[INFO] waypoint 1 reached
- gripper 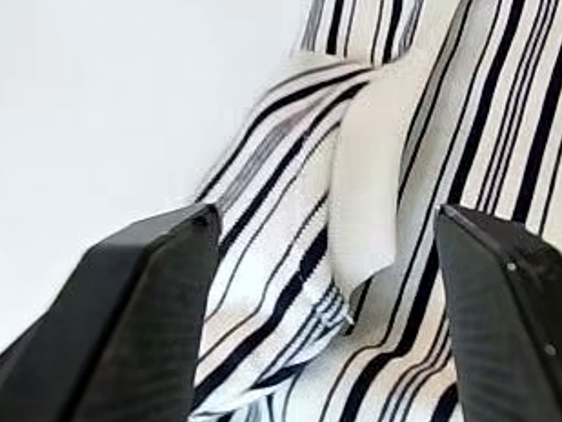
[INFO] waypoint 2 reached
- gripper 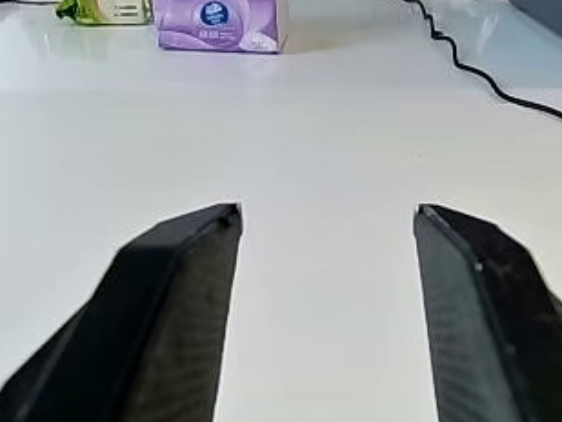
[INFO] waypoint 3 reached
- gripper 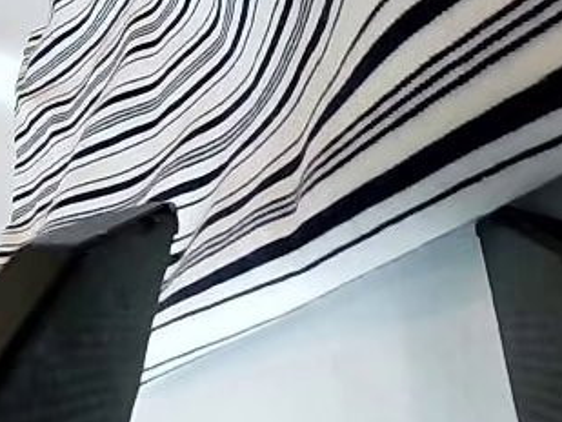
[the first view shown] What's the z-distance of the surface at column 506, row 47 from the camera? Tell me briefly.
Maybe 18.4 centimetres.
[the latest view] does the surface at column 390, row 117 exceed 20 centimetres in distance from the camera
No.
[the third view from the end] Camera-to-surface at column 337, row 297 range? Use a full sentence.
The camera is 15.2 centimetres from the surface at column 337, row 297.
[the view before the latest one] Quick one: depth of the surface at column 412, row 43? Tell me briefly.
Estimated at 58.1 centimetres.
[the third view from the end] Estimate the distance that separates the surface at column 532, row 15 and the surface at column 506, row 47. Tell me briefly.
Somewhere around 1.7 centimetres.
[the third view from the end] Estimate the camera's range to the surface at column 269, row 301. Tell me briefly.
15.7 centimetres.
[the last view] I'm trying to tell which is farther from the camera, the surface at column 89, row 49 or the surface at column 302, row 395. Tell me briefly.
Probably the surface at column 89, row 49.
